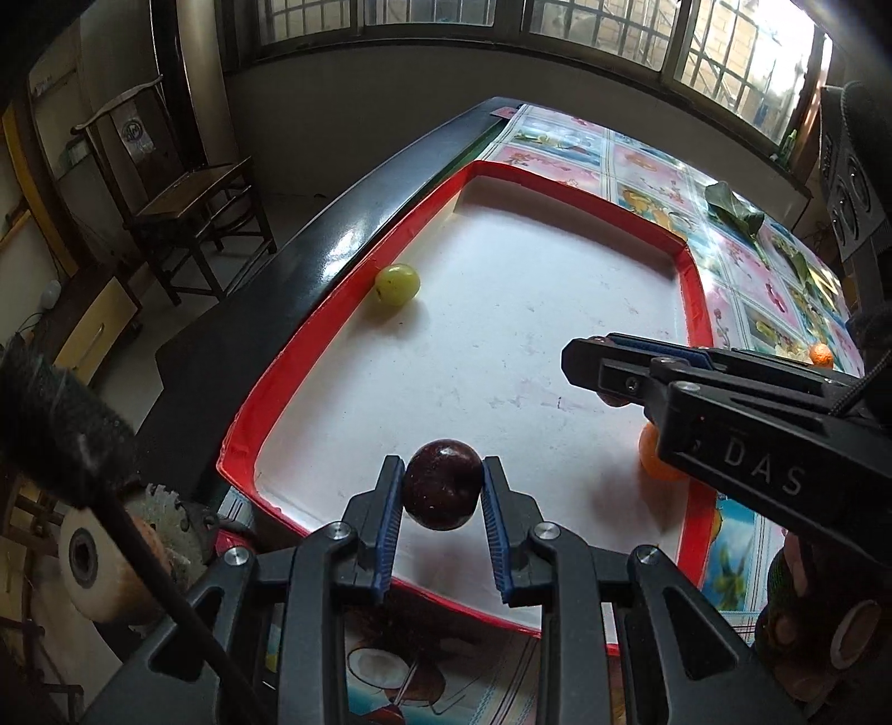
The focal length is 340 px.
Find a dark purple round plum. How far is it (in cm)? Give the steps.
Position in the image: (444, 484)
Endpoints: (426, 528), (457, 440)
Size in the image = √((457 - 426)² + (528 - 440)²) = 93 px
Physical size ≈ 3.1 cm
Distance = focal length × physical size / size in the image = 340 × 3.1 / 93 = 11.3 cm
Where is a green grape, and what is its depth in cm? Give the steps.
Position in the image: (397, 285)
Endpoints: (379, 301), (412, 268)
Size in the image = √((412 - 379)² + (301 - 268)²) = 47 px
Physical size ≈ 2.6 cm
Distance = focal length × physical size / size in the image = 340 × 2.6 / 47 = 18.8 cm
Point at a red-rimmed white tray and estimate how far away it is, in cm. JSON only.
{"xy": [290, 357], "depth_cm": 14.5}
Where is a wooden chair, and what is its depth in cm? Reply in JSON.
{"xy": [184, 207], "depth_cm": 76.2}
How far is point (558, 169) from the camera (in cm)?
32.8
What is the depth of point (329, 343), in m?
0.168
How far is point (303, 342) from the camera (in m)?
0.150
